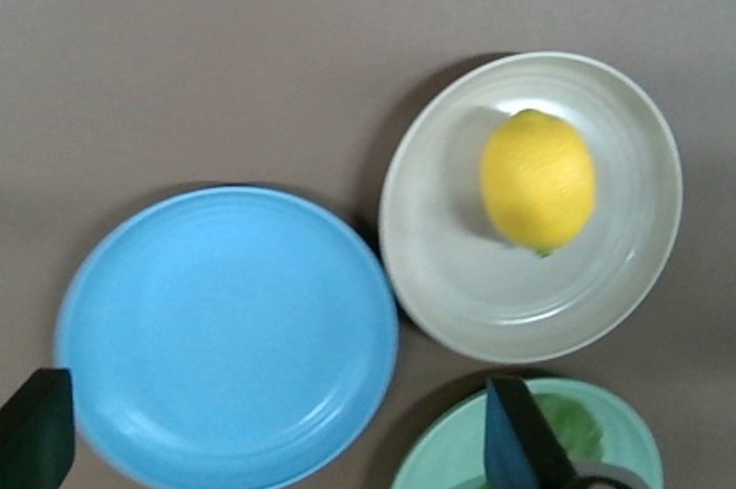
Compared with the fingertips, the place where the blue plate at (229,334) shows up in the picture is higher.
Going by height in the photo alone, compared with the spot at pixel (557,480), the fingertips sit higher.
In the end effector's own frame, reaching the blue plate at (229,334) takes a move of 4.7 centimeters to the left, 7.4 centimeters down and 25.1 centimeters forward.
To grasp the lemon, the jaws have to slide right.
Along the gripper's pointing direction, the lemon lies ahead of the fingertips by 23.1 centimeters.
